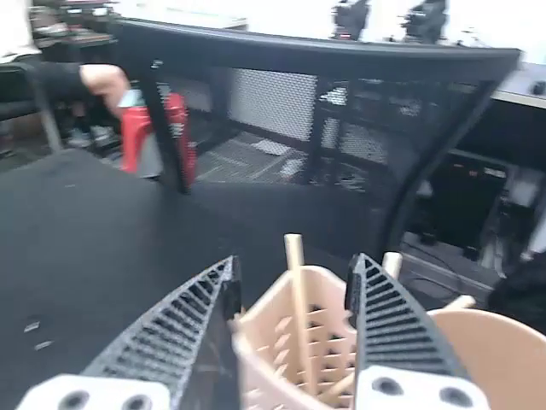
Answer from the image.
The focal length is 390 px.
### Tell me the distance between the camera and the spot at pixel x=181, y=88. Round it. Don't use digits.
forty-six centimetres

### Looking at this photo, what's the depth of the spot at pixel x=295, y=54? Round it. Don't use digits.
thirty-eight centimetres

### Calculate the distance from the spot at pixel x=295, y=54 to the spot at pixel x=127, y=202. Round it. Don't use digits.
thirty centimetres

